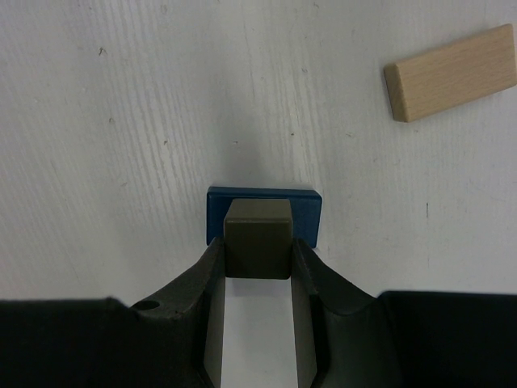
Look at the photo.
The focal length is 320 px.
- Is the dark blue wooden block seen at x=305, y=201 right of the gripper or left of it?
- right
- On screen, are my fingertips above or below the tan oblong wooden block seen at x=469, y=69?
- below
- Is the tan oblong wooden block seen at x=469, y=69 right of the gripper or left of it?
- right
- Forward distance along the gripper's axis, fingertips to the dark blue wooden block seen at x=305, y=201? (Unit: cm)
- about 2 centimeters
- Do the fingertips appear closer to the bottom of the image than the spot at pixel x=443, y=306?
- no
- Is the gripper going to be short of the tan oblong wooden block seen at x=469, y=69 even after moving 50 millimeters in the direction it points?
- yes
